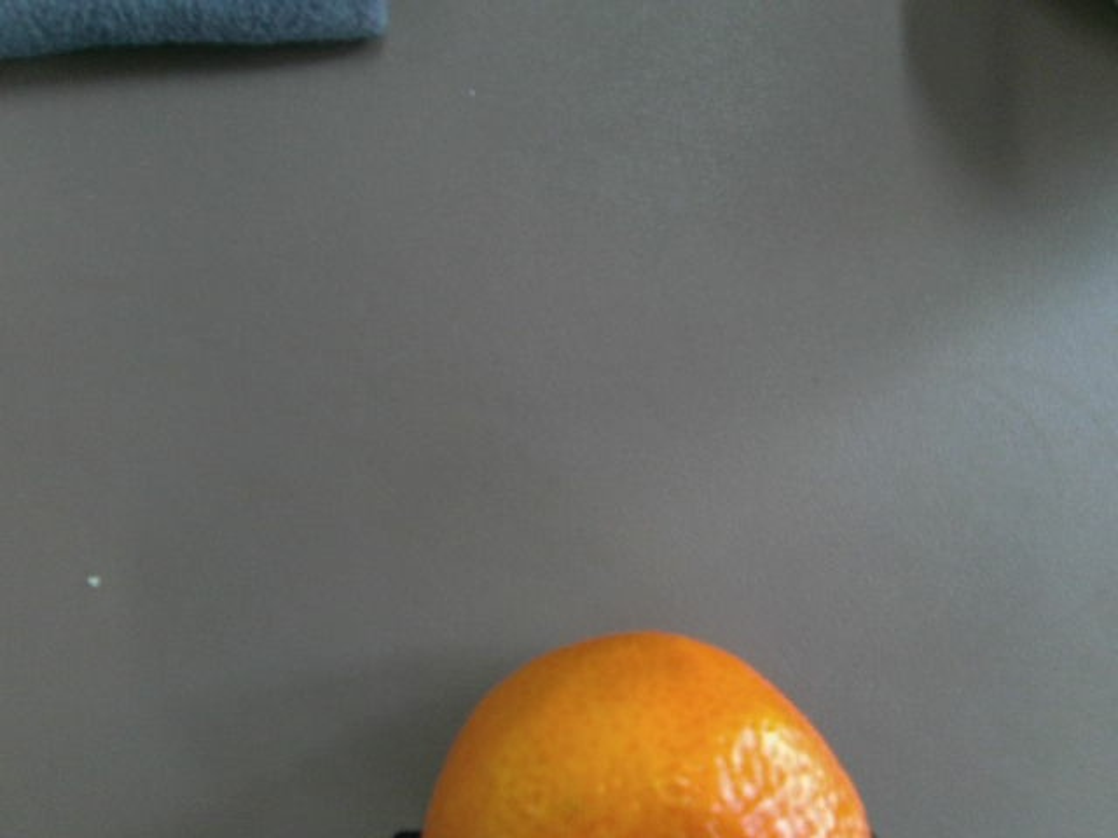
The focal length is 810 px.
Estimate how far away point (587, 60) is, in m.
0.181
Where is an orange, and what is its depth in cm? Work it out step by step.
Position in the image: (641, 734)
Endpoints: (460, 734), (818, 734)
Apparent span = 818 − 460 = 358 px
Physical span ≈ 5.7 cm
Distance = focal length × physical span / apparent span = 810 × 5.7 / 358 = 12.9 cm
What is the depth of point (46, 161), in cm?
17.6
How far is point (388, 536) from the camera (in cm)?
17.0
